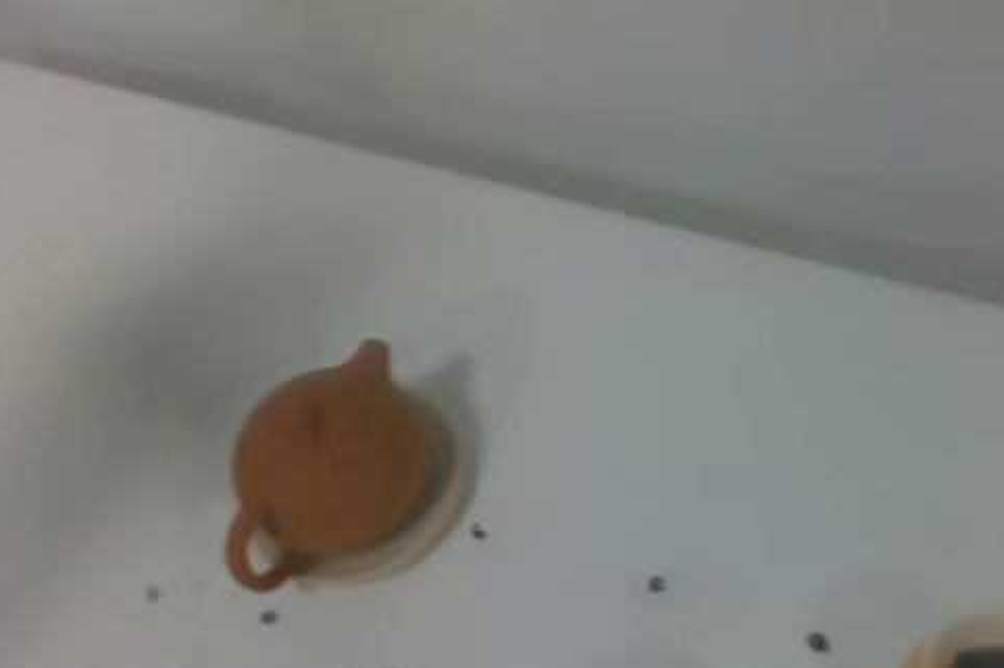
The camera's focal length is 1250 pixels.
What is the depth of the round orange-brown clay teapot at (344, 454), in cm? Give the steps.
True span ≈ 8.9 cm
Endpoints: (240, 500), (419, 421)
Apparent span = √((419 - 240)² + (500 - 421)²) = 196 px
Distance = focal length × true span / apparent span = 1250 × 8.9 / 196 = 56.8 cm
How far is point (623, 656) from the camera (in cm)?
55.9
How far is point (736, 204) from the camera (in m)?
0.71
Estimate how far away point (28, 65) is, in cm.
93.3
